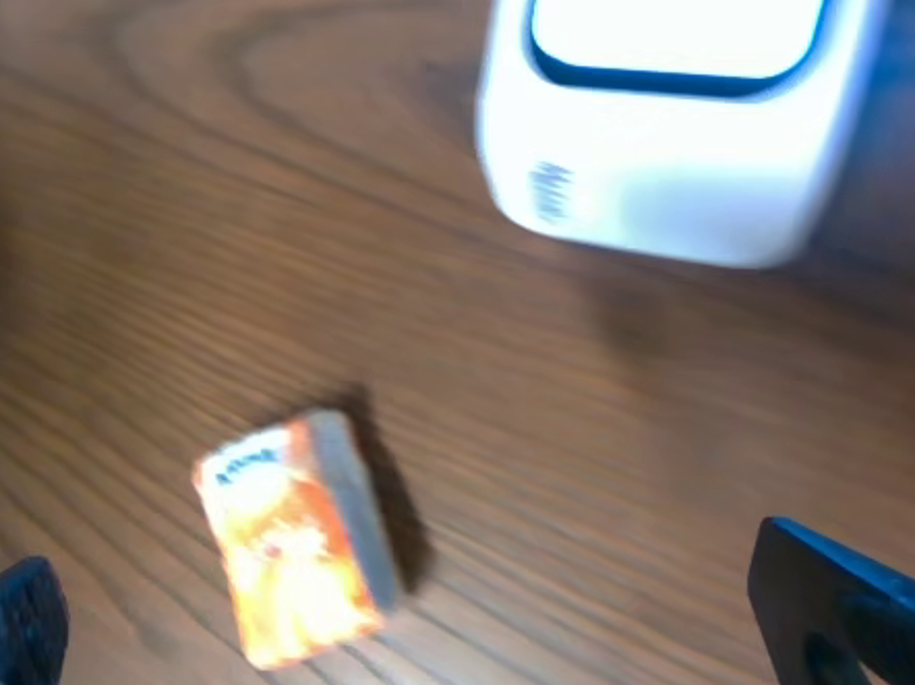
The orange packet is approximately 5.4 cm in width.
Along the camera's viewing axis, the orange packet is 22.5 cm out.
